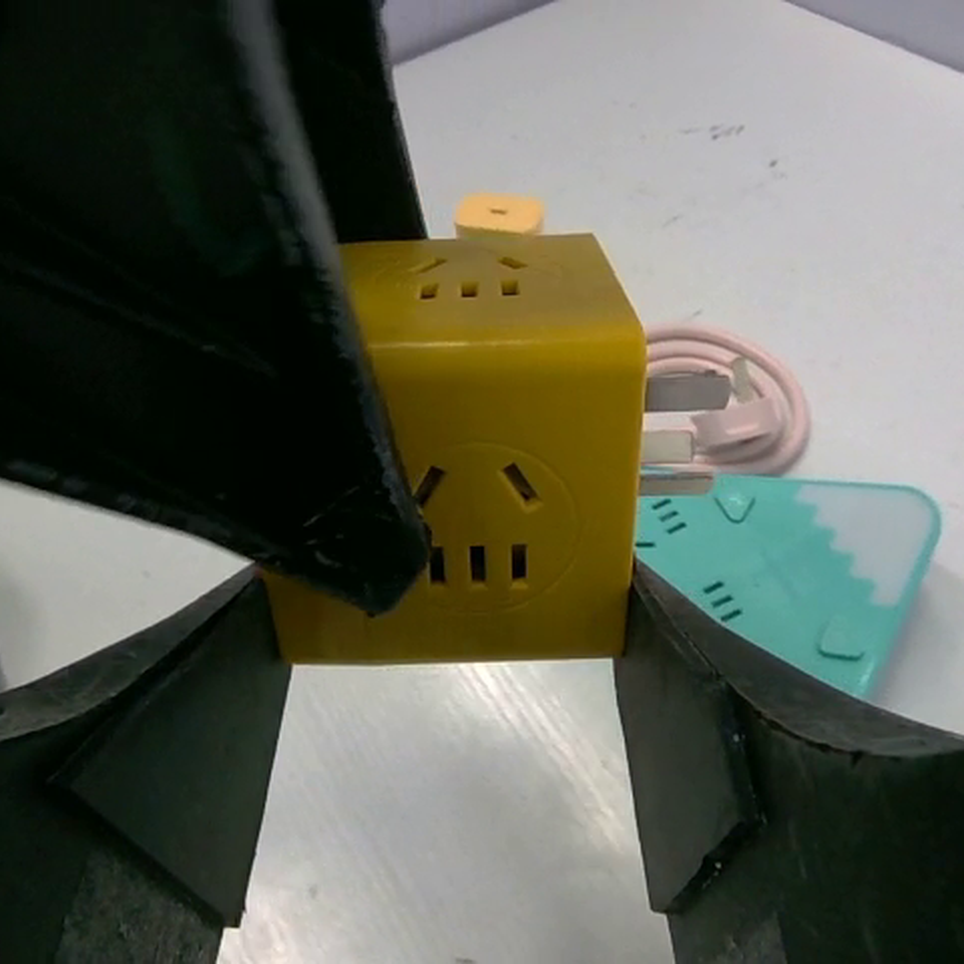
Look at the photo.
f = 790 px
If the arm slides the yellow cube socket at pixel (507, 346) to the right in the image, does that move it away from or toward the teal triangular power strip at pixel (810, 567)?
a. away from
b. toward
b
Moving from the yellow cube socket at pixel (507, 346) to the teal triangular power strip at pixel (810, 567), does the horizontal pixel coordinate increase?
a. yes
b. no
a
